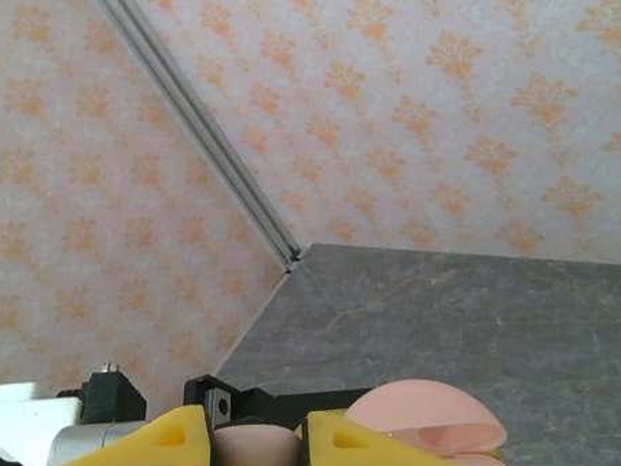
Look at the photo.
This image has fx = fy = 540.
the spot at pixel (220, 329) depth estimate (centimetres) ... 91
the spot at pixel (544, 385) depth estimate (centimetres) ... 56
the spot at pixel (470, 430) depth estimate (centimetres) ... 15
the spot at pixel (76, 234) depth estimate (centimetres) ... 72
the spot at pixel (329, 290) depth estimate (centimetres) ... 83
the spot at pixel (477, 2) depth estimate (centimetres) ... 50
